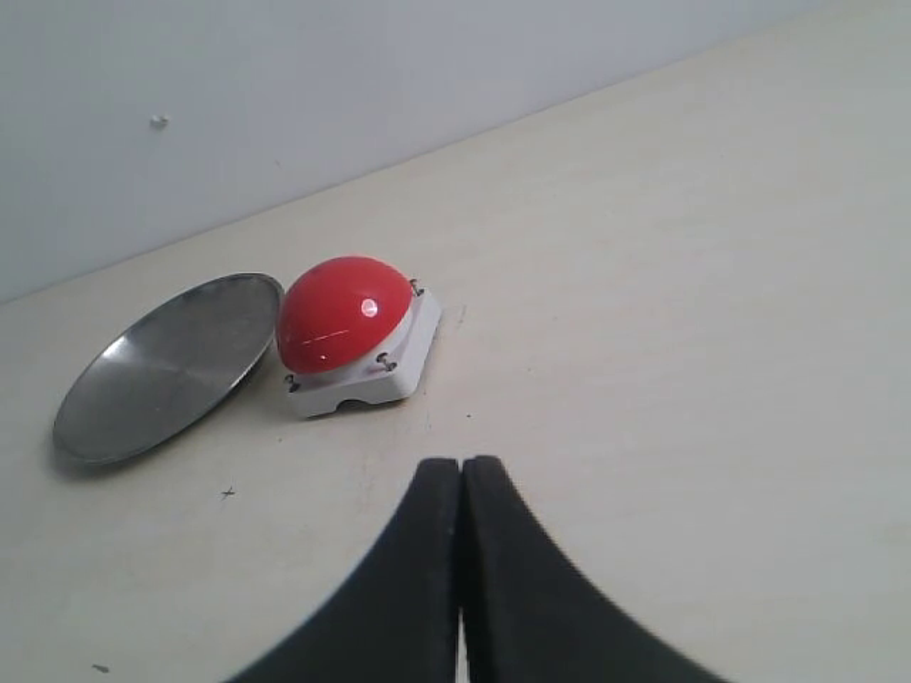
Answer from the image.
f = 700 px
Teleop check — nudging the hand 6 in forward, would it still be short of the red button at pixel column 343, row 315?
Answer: yes
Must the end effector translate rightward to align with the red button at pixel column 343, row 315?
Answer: no
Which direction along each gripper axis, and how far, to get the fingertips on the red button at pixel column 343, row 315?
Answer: left 2.4 in, down 2.7 in, forward 11.1 in
